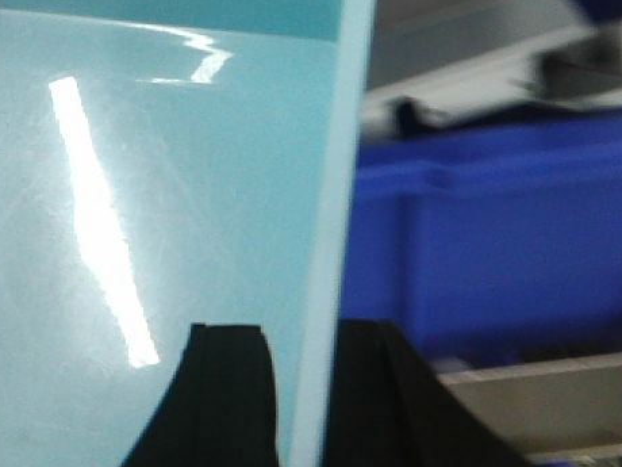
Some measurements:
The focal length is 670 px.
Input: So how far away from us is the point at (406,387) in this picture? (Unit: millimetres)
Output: 90 mm or so.
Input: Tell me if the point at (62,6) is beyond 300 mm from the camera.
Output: no
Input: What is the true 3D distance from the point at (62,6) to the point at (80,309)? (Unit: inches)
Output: ~3.9 in
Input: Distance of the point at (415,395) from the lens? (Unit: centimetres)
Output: About 8.8 cm.
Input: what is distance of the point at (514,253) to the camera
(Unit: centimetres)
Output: Somewhere near 38.8 cm.
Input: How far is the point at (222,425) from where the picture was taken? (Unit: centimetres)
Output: Depth: 8.1 cm.
